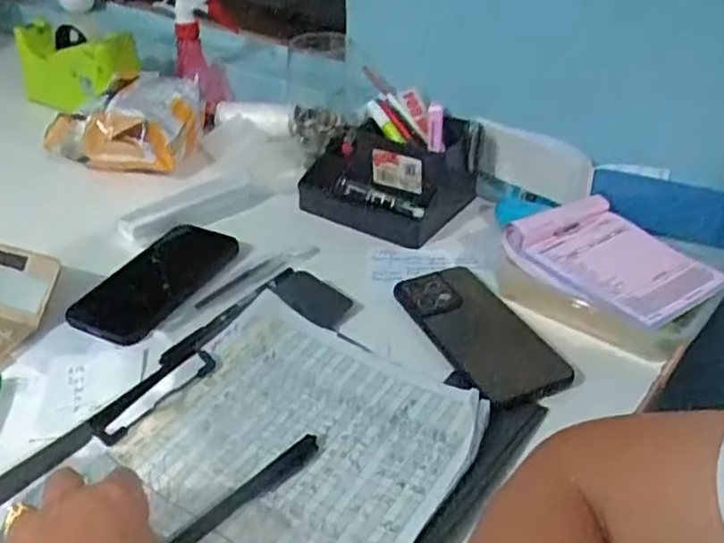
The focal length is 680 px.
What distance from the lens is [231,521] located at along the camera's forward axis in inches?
16.17

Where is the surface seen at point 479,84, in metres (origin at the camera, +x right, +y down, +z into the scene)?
(0.147, -0.234, 0.849)

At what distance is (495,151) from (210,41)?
47.0 centimetres

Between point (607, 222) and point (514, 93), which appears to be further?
point (514, 93)

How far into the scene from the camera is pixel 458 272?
1.990 ft

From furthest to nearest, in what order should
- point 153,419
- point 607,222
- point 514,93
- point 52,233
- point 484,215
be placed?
point 52,233 → point 514,93 → point 484,215 → point 607,222 → point 153,419

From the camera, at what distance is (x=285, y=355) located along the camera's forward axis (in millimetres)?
519

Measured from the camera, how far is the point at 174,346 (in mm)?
537

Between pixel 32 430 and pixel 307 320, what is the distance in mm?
212

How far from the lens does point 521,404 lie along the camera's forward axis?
479 millimetres

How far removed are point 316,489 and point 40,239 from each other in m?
0.886

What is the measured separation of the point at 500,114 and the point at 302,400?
0.609m

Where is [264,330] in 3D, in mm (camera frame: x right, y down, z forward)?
(-77, 47, 534)

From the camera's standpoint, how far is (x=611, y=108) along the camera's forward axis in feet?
3.648

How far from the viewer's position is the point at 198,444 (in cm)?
45.7

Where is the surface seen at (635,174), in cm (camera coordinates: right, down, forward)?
(24.2, -8.6, 60.2)

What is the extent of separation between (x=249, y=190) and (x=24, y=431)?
1.095 feet

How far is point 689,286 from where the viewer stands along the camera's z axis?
0.524 metres

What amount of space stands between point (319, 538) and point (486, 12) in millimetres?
518

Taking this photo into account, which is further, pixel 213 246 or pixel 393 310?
pixel 213 246

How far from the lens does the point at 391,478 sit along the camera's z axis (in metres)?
0.425

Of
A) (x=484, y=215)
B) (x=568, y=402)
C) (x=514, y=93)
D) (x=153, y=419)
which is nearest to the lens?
(x=153, y=419)
